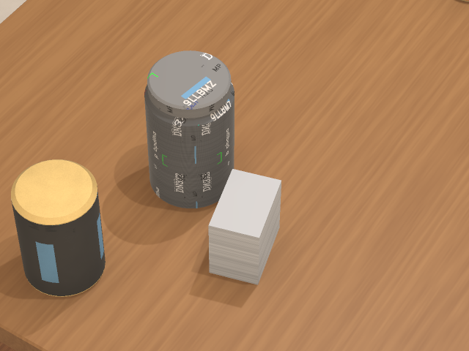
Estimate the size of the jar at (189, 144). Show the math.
Physical span ≈ 15.2 cm
Edge pixels: (189, 50), (189, 208)
Span in the image = 208 − 50 = 158 px
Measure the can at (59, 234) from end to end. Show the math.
Physical span ≈ 12.5 cm
Edge pixels: (50, 160), (67, 295)
Span in the image = √((67 − 50)² + (295 − 160)²) = 136 px
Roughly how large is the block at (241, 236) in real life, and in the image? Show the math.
Physical span ≈ 9.6 cm
Edge pixels: (231, 277), (257, 175)
Span in the image = √((257 − 231)² + (277 − 175)²) = 105 px
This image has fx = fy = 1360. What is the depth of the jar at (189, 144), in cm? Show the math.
Depth = focal length × physical span / span in the image = 1360 × 15.2 / 158 = 130.8 cm
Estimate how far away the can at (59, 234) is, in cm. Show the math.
Depth = focal length × physical span / span in the image = 1360 × 12.5 / 136 = 125.0 cm
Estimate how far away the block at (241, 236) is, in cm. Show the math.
Depth = focal length × physical span / span in the image = 1360 × 9.6 / 105 = 124.3 cm
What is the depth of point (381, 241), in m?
1.268
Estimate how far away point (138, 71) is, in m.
1.417
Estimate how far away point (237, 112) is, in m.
1.378
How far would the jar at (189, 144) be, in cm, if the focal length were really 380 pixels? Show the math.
Depth = focal length × physical span / span in the image = 380 × 15.2 / 158 = 36.6 cm
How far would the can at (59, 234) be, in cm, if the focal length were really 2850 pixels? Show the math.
Depth = focal length × physical span / span in the image = 2850 × 12.5 / 136 = 261.9 cm
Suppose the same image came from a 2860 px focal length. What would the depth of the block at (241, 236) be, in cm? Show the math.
Depth = focal length × physical span / span in the image = 2860 × 9.6 / 105 = 261.5 cm
